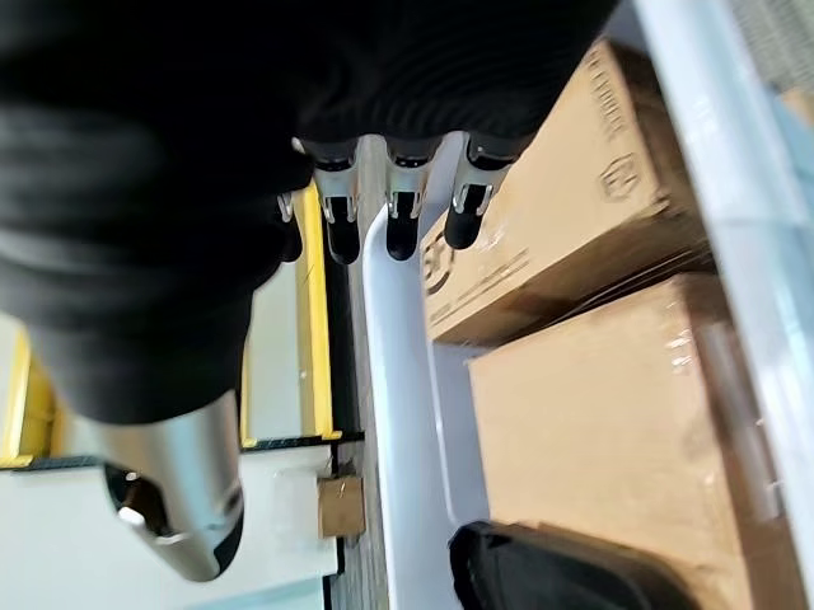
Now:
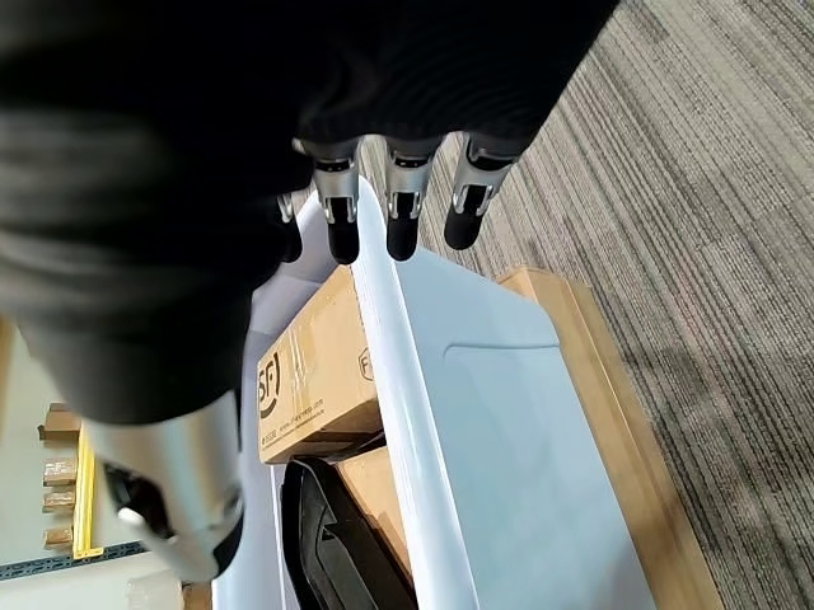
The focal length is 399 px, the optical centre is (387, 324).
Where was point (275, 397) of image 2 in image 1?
[449, 267]
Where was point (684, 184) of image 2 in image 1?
out of view
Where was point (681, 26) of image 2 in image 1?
out of view
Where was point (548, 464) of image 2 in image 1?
out of view
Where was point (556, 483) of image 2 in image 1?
out of view
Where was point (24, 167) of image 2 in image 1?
on the gripper
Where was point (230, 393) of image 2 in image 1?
on the gripper
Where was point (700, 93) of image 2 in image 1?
out of view
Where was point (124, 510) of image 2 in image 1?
on the gripper
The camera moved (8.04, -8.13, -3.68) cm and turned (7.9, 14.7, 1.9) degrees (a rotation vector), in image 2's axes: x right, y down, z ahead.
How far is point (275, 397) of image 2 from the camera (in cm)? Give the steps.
Same point in image 1: (449, 267)
Lens distortion: small
Without the rotation = (449, 267) rotated by (-7.9, -14.7, -1.9) degrees = (345, 323)
Shift in y = 323 - 397 = -74 px
Pixels from centre = 323 - 324 = -1 px
Depth = (focal length * move down - pixels from centre * move ahead) / shift = (399 * (-8.13) - (-1) * (-3.68)) / (-74) = (-3243.87 - 3.68) / (-74) = -3247.55 / (-74) = 43.9 cm
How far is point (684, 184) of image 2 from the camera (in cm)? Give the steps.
Same point in image 1: out of view, so can't triangulate
Depth ~ 47.4 cm
